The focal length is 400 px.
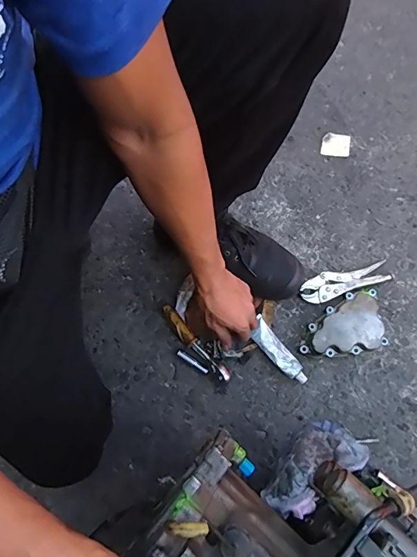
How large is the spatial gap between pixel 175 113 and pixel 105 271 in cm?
47.3

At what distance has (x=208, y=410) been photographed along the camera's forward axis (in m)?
0.705

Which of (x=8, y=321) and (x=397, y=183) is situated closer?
(x=8, y=321)

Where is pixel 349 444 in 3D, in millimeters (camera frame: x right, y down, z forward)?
(200, 235, 563)

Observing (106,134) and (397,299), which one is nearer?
(106,134)

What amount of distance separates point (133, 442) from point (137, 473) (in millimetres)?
50

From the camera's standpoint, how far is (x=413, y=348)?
72.1 centimetres

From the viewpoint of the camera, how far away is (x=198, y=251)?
1.627 ft

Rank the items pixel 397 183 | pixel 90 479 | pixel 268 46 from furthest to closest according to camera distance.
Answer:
pixel 397 183 > pixel 90 479 > pixel 268 46

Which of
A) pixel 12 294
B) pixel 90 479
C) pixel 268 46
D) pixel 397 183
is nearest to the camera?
pixel 268 46

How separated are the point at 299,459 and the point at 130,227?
0.508 meters

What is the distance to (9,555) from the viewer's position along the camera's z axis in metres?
0.297

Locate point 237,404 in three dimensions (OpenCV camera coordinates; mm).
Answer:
(51, 222, 702)

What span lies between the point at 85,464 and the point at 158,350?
21.5 cm

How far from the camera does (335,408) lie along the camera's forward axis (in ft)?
2.290

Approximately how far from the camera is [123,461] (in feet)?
2.252

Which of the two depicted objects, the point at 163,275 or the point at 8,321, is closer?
the point at 8,321

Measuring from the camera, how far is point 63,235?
0.452 metres

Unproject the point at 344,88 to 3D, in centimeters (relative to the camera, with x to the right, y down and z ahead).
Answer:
(29.1, -40.7, 85.4)

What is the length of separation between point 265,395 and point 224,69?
0.531m

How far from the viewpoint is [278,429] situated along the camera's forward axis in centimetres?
69.1

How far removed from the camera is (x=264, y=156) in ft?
1.765

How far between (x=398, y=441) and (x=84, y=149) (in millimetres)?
671
